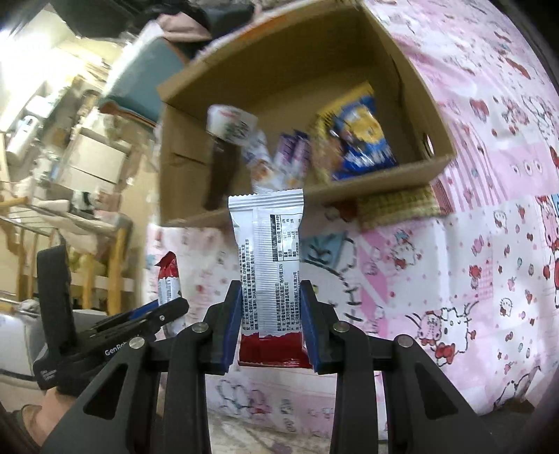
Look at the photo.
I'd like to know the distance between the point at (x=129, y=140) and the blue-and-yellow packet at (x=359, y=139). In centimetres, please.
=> 104.6 cm.
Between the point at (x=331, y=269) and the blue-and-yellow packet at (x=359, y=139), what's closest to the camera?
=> The blue-and-yellow packet at (x=359, y=139).
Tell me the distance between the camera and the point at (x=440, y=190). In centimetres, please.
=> 15.8 cm.
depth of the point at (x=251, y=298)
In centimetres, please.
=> 11.3 cm.
